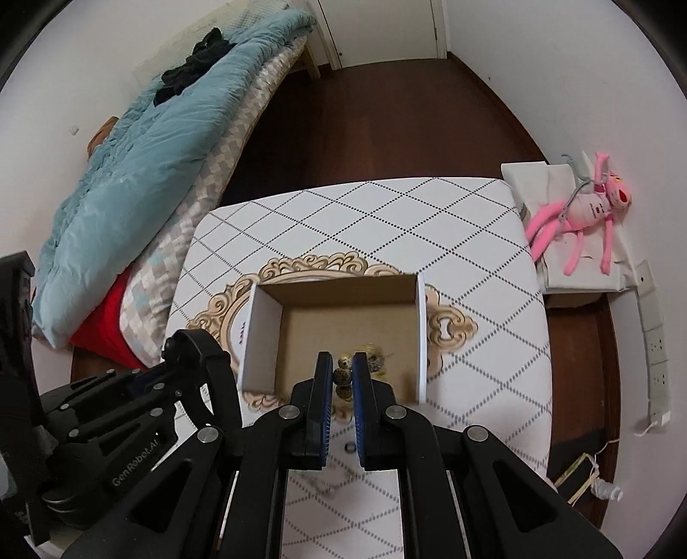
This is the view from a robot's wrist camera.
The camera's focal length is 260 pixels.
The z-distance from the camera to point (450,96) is 1130 mm.
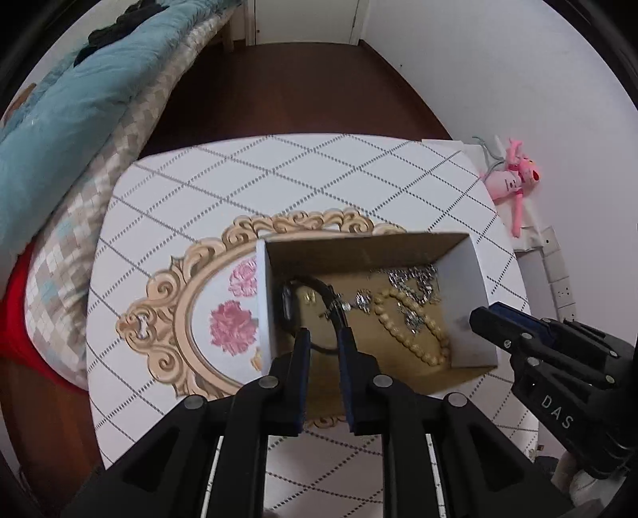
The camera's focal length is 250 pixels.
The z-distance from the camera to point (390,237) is 177 mm.
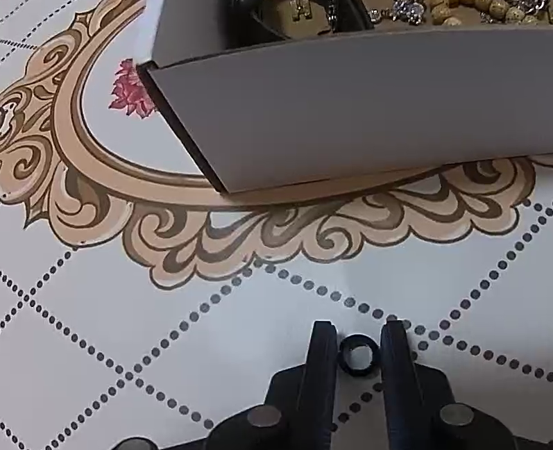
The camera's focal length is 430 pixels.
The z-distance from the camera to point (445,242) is 134 mm.
